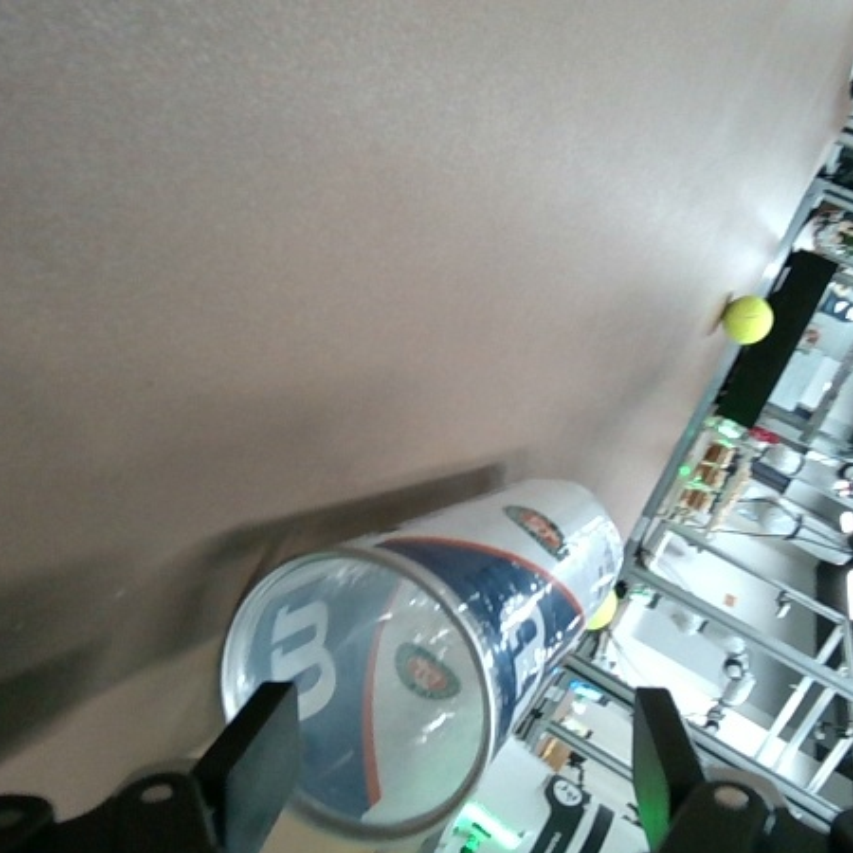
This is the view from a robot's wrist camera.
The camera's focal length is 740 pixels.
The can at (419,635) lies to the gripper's left.
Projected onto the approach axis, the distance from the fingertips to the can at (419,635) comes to 4.8 cm.
